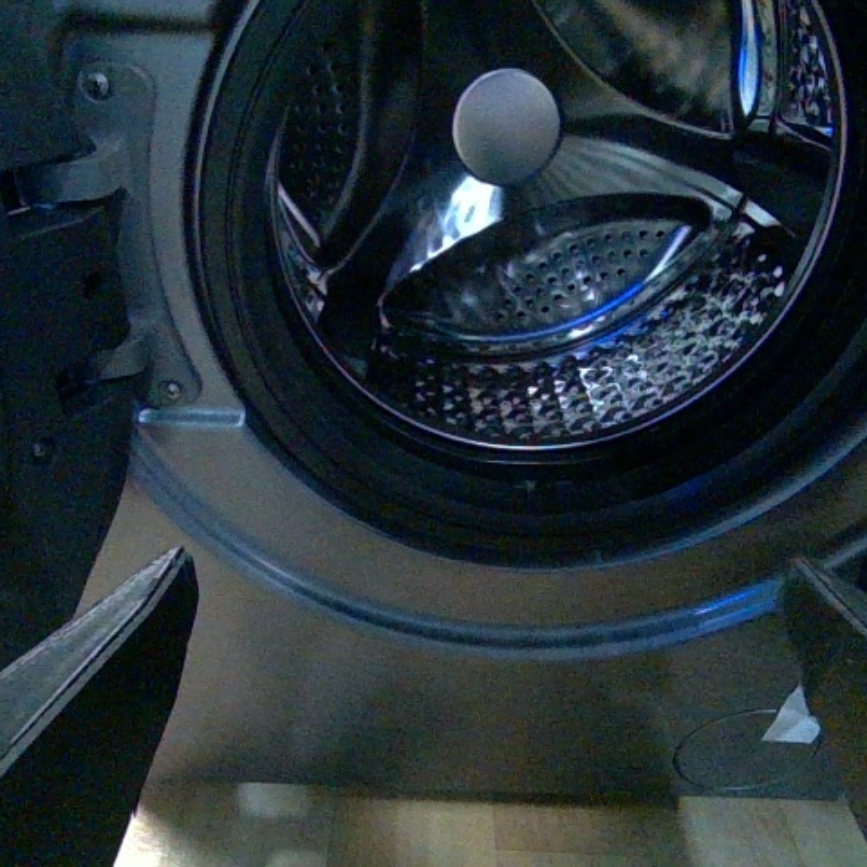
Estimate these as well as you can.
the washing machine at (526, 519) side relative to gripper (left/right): right
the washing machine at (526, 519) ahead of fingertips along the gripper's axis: 313 millimetres
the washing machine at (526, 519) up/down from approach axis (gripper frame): down 217 millimetres
